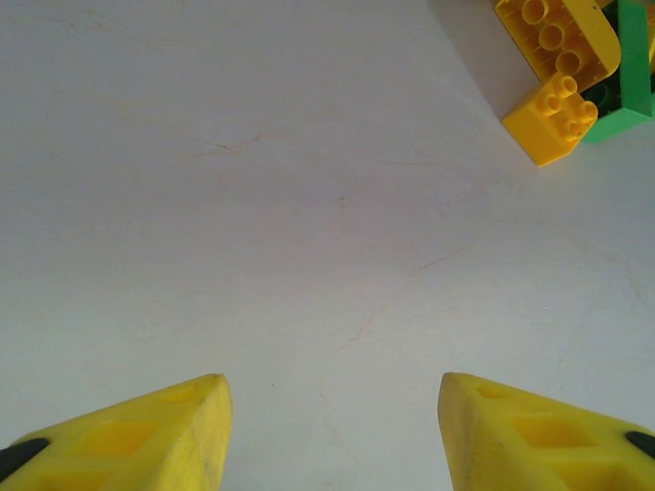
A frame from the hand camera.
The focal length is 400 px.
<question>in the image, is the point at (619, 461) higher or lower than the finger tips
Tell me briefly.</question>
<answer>In the image, the point at (619, 461) appears lower than the finger tips.</answer>
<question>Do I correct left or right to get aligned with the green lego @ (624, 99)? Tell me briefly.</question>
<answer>My answer: right.</answer>
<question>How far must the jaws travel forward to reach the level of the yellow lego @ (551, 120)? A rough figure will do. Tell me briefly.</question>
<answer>13 cm in the pointing direction.</answer>
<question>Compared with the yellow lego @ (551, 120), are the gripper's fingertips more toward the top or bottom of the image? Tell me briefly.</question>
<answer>The gripper's fingertips are closer to the bottom edge than the yellow lego @ (551, 120).</answer>
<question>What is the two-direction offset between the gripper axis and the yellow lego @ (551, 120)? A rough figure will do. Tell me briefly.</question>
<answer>Shift 10 cm to the right and 4 cm up.</answer>
